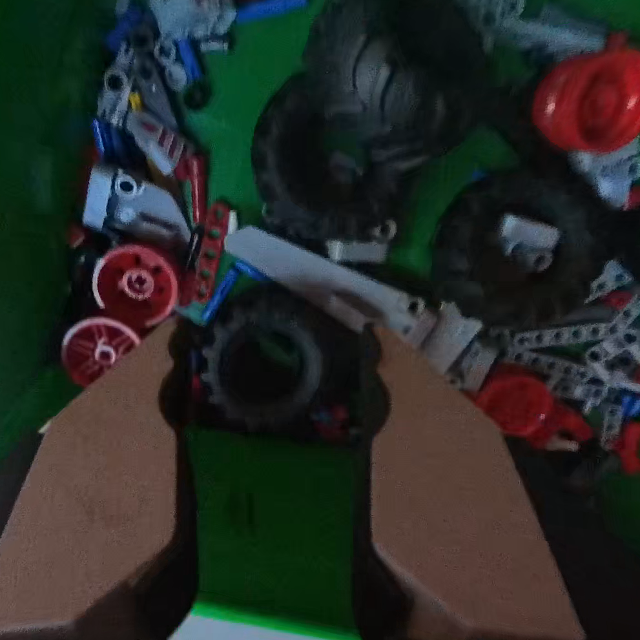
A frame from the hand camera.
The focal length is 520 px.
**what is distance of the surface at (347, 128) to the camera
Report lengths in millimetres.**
around 164 millimetres

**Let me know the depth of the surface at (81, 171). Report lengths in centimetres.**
around 18.7 centimetres

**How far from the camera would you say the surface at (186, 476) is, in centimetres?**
around 8.1 centimetres

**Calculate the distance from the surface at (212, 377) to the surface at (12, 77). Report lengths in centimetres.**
around 10.9 centimetres

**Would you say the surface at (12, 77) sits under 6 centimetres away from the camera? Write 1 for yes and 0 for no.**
0

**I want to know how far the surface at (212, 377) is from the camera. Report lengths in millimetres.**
around 193 millimetres

